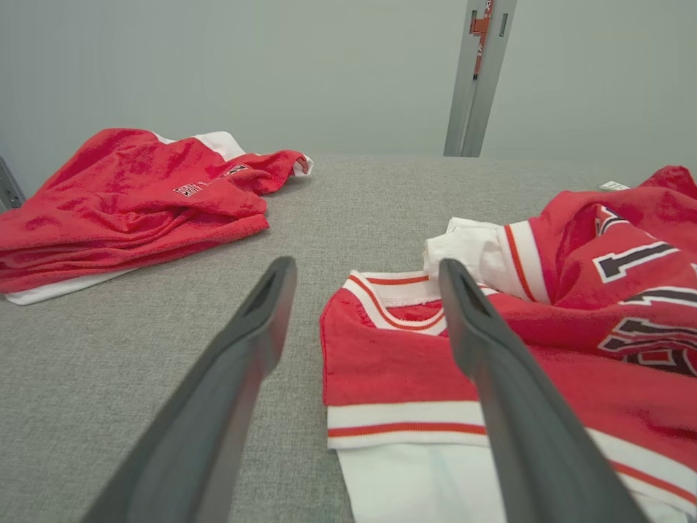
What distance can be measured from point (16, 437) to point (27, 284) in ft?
0.346

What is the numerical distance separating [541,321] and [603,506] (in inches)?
4.77

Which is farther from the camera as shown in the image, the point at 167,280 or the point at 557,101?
the point at 557,101

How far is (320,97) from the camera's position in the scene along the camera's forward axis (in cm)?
65.5

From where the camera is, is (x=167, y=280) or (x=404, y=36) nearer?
(x=167, y=280)

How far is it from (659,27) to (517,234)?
67.4cm

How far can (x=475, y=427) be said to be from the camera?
0.159 metres

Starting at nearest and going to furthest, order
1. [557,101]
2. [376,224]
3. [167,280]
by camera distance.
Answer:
[167,280] → [376,224] → [557,101]

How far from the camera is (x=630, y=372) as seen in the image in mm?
158

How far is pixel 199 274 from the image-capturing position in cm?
24.5

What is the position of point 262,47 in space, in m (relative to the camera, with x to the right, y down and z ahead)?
(-0.150, -0.373, 0.605)

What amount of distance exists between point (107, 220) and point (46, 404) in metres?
0.124

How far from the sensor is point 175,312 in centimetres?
22.1

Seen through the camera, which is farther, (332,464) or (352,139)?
(352,139)

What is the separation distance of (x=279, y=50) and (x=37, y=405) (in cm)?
61.7

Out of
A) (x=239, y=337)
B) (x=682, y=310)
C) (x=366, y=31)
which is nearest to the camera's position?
(x=239, y=337)

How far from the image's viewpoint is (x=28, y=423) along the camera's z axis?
172 millimetres

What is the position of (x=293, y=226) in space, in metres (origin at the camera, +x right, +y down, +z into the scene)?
(-0.045, -0.029, 0.287)

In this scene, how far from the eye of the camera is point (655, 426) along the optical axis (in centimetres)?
14.7

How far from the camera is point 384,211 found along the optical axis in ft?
0.997

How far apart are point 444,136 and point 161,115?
0.554 meters

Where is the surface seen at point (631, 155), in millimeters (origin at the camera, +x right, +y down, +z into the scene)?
(576, -215, 693)

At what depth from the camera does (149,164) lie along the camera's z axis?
1.112ft
